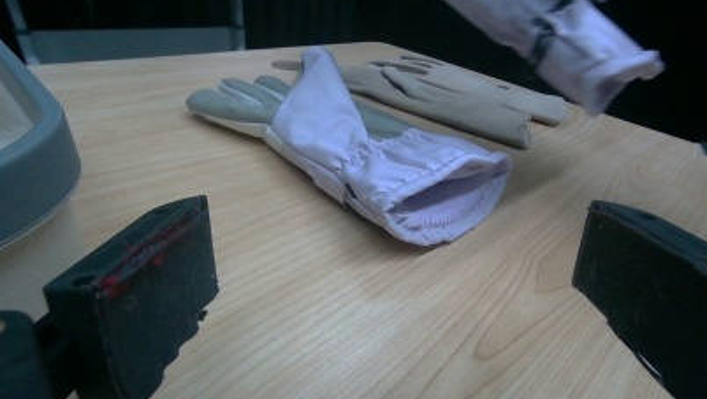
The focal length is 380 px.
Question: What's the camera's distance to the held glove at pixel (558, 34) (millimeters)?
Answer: I'd say 211 millimeters.

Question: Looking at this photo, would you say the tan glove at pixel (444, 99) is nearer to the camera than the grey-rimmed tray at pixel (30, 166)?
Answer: No

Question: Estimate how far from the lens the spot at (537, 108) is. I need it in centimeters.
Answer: Depth: 41.4 centimeters.

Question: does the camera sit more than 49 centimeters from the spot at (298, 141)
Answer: No

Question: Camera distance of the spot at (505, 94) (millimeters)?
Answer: About 441 millimeters.

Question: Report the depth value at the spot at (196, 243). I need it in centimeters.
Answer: 7.8 centimeters, roughly.

